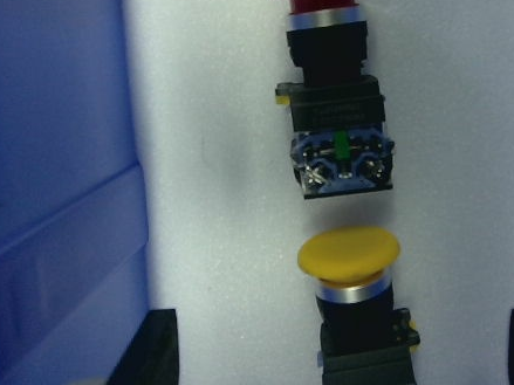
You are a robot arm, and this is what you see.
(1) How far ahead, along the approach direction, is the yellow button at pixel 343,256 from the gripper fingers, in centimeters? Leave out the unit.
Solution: 3.9
